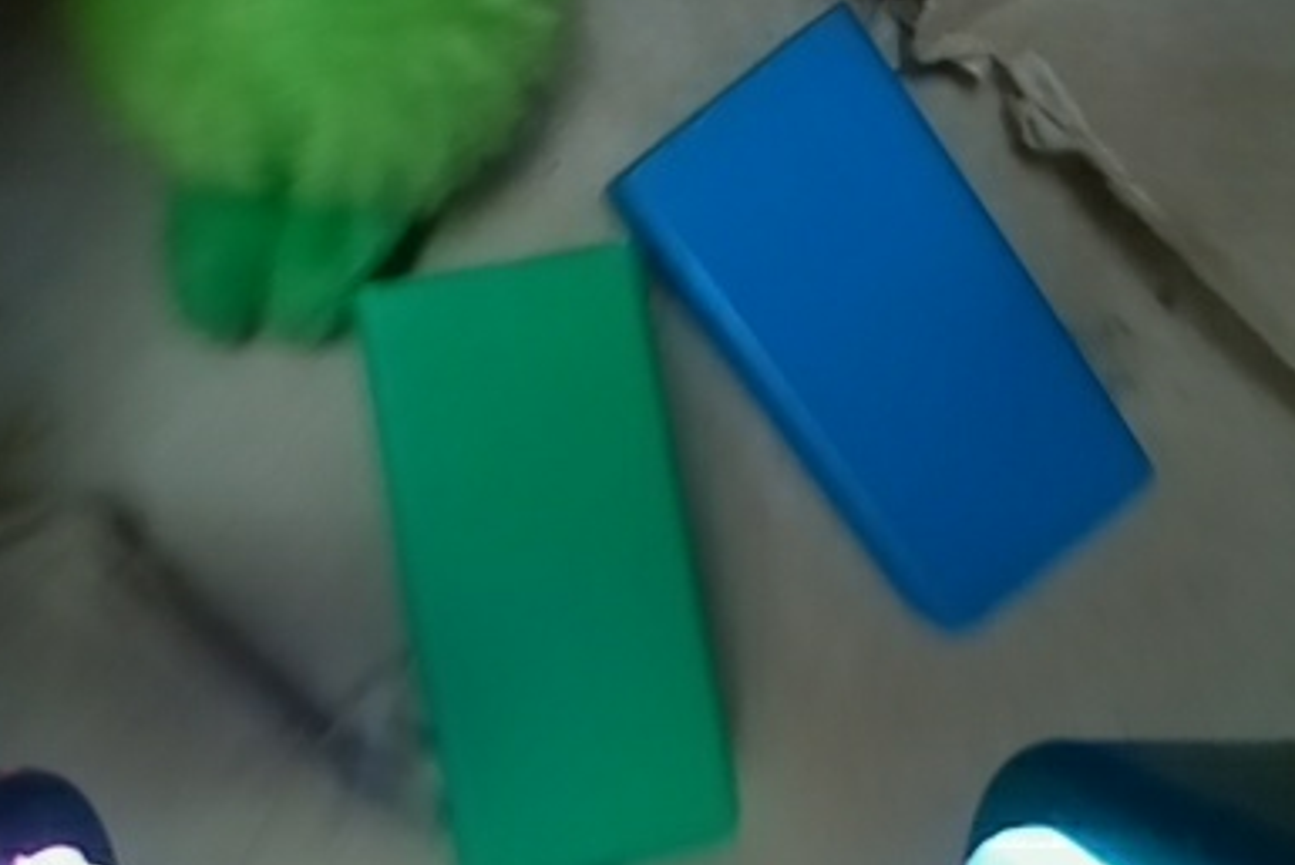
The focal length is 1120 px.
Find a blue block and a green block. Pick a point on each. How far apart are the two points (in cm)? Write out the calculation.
Blue block: pixel (805, 210), depth: about 11.1 cm
Green block: pixel (519, 408), depth: about 10.9 cm
Gap across the image: about 3.5 cm
Depth gap = 11.1 - 10.9 = 0.2 cm
Total distance = sqrt(gap across the image^2 + depth gap^2) = sqrt(3.5^2 + 0.2^2) = 3.5 cm
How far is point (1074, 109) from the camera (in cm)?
11.9
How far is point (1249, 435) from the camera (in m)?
0.124
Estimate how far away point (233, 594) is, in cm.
12.3
